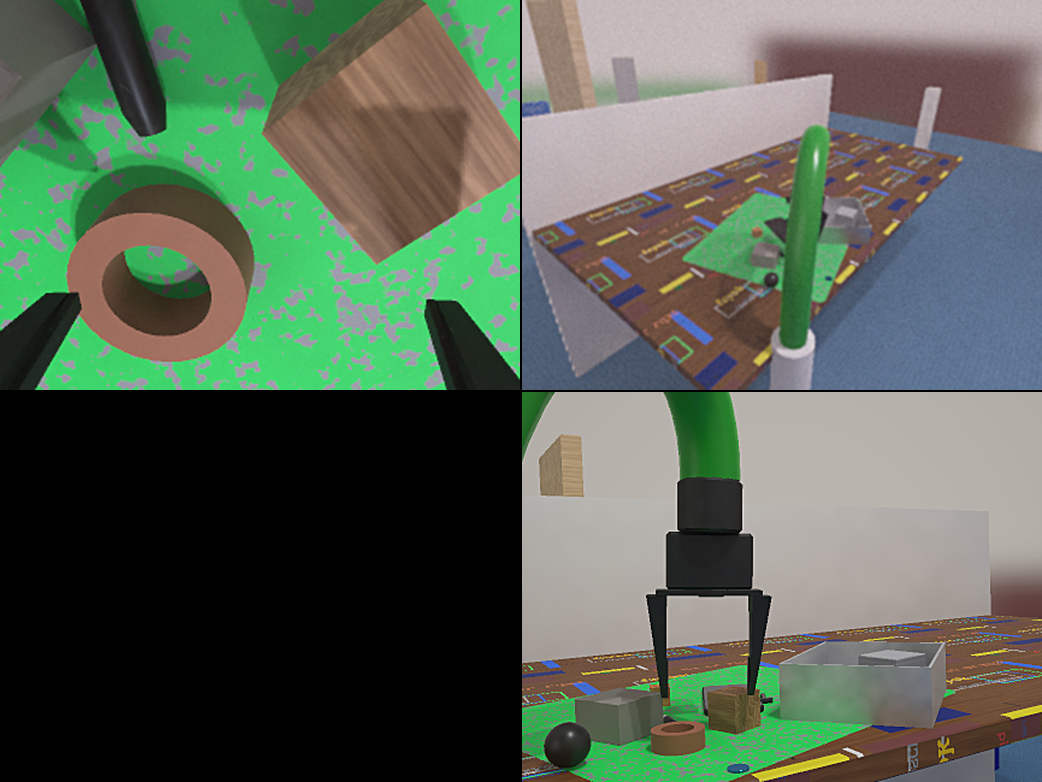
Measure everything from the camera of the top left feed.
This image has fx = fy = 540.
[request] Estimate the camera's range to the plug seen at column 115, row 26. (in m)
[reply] 0.134
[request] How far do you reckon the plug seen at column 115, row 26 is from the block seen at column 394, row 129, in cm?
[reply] 7.3
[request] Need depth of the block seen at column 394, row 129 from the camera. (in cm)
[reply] 10.7
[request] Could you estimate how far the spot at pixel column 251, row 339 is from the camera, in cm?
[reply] 18.6
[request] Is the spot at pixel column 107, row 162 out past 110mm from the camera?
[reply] Yes.
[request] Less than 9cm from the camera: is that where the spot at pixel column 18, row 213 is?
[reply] No.
